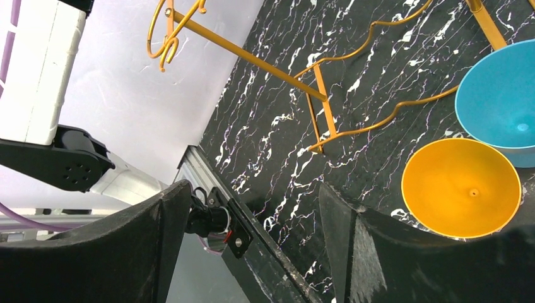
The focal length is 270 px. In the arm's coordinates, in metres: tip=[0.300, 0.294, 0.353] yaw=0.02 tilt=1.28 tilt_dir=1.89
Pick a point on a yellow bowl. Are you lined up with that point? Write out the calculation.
Yellow bowl: at (461, 187)
Going straight down, the gripper lands at: (430, 212)
Error right in the picture ≈ 0.054 m
Error up in the picture ≈ 0.020 m
Picture right, in the arm's axes = (cos(yaw), sin(yaw)) = (cos(0.02), sin(0.02)) = (1.000, 0.020)
Picture up, in the arm's axes = (-sin(yaw), cos(yaw)) = (-0.020, 1.000)
Move = error right · picture right + error up · picture up = 0.054 · (1.000, 0.020) + 0.020 · (-0.020, 1.000) = (0.054, 0.021) m
Target = tip + move = (0.300, 0.294) + (0.054, 0.021) = (0.354, 0.315) m
Length of the move = √(0.054² + 0.021²) = 0.058 m
Lined up (within 0.02 m)? 0.058 ≥ 0.02, so no
